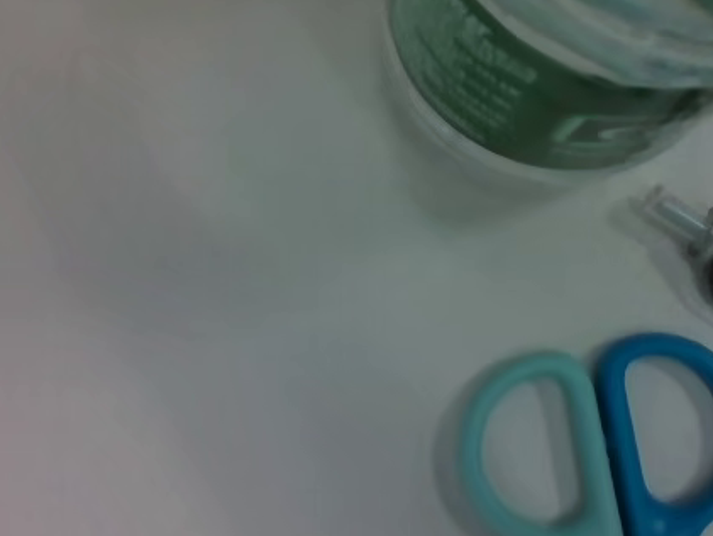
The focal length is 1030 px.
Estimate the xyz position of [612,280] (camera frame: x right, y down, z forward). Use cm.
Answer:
(4.8, 0.2, 19.2)

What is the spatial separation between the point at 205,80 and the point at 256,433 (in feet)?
0.217

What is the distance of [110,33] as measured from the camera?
0.638 ft

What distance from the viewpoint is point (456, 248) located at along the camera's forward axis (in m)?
0.192

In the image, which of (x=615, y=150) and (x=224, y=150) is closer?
(x=615, y=150)

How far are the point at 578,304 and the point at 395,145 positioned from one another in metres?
0.045

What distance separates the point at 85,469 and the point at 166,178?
0.177 ft

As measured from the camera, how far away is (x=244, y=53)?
19.4cm

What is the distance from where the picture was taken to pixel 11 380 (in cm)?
18.9

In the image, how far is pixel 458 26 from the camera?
5.04 inches

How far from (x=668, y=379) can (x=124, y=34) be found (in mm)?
120

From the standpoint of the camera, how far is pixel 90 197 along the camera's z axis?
192mm

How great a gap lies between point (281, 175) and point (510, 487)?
71 millimetres

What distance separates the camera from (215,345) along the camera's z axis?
0.623 feet

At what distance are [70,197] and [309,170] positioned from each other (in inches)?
1.73

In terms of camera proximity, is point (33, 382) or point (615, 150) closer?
point (615, 150)

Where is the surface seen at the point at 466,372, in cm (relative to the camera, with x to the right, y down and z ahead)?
(2.0, 1.9, 19.0)

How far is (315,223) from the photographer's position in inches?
7.56

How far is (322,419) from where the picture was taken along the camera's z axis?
18.9cm

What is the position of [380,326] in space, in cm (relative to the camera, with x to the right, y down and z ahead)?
(0.4, 1.1, 19.0)
